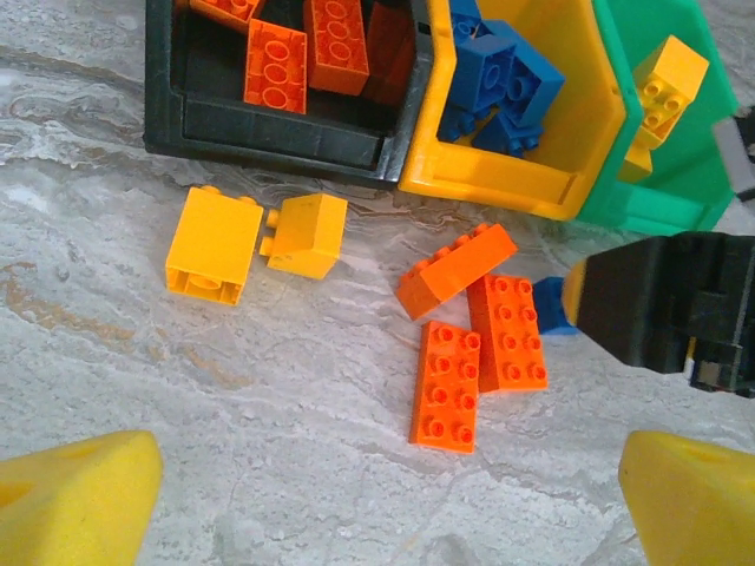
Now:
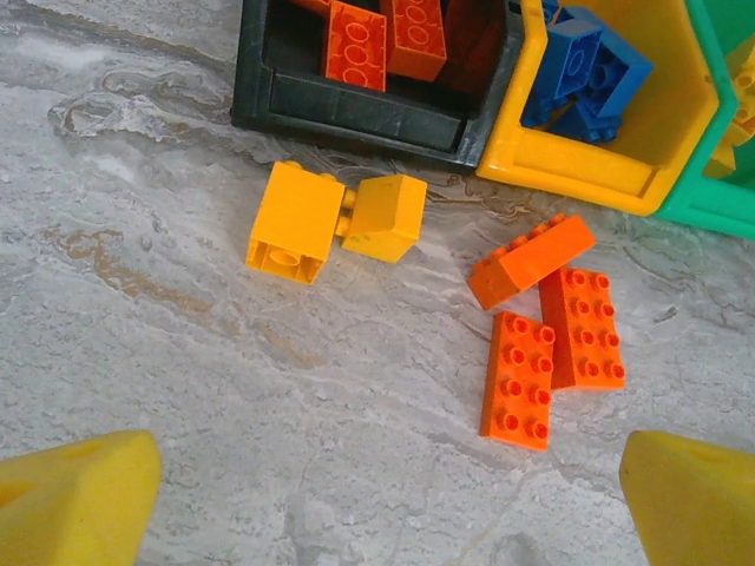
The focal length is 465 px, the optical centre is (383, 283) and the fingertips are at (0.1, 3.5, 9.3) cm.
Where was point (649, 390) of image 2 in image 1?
[575, 387]
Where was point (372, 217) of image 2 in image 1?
[293, 237]
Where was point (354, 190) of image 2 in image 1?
[277, 209]
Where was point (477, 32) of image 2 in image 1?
[394, 49]
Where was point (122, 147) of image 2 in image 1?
[33, 176]
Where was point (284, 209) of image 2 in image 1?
[200, 236]
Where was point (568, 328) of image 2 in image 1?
[492, 334]
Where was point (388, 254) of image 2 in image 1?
[314, 271]
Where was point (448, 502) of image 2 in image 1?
[379, 510]
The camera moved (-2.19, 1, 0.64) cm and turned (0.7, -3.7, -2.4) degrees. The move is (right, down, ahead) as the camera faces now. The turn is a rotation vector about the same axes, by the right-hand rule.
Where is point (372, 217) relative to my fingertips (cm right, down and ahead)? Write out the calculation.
Same point in image 1: (293, 237)
Lens distortion: small
Corrected for the turn = (293, 237) rotated by (-0.7, 3.7, 2.4) degrees = (326, 240)
Disparity in x = 326 − 372 = -46 px
Pixels from centre = 326 − 383 = -57 px
Depth = (focal length × move right − pixels from centre × move ahead) ÷ disparity = (465 × (-2.19) − (-57) × 0.64) ÷ (-46) = (-1018.35 − (-36.48)) ÷ (-46) = -981.87 ÷ (-46) = 21.3 cm
Right of the camera = (x − centre x) × depth ÷ focal length = (372 − 383) × 21.3 ÷ 465 = -0.5 cm
Down from the camera = (y − centre y) × depth ÷ focal length = (217 − 283) × 21.3 ÷ 465 = -3.0 cm
Offset = (right, down, depth) − fingertips = (-0.5, -3.0, 21.3) − (0.1, 3.5, 9.3) = (-0.6, -6.5, 12.0) cm
Between the fingers? no
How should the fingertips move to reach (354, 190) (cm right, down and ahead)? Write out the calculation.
Same point in image 1: (277, 209)
Lens distortion: small
Corrected for the turn = (277, 209) rotated by (-0.7, 3.7, 2.4) degrees = (311, 212)
Disparity in x = 311 − 354 = -43 px
Pixels from centre = 311 − 383 = -72 px
Depth = (focal length × move right − pixels from centre × move ahead) ÷ disparity = (465 × (-2.19) − (-72) × 0.64) ÷ (-43) = (-1018.35 − (-46.08)) ÷ (-43) = -972.27 ÷ (-43) = 22.6 cm
Right of the camera = (x − centre x) × depth ÷ focal length = (354 − 383) × 22.6 ÷ 465 = -1.4 cm
Down from the camera = (y − centre y) × depth ÷ focal length = (190 − 283) × 22.6 ÷ 465 = -4.5 cm
Offset = (right, down, depth) − fingertips = (-1.4, -4.5, 22.6) − (0.1, 3.5, 9.3) = (-1.5, -8.0, 13.3) cm
Between the fingers? no
